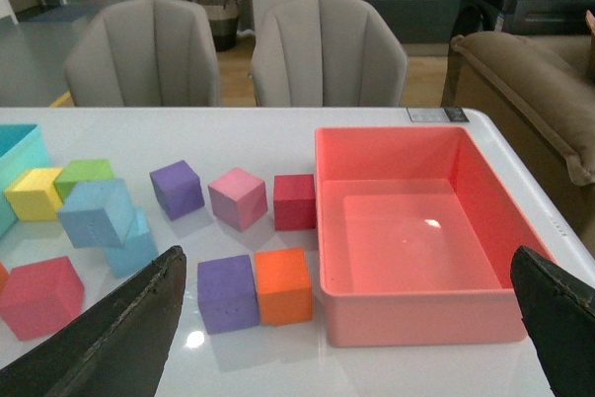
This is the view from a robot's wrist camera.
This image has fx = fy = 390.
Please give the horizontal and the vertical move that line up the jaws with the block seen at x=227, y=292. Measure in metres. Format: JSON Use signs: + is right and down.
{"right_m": -0.103, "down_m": 0.253}
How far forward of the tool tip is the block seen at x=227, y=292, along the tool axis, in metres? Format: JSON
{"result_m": 0.218}
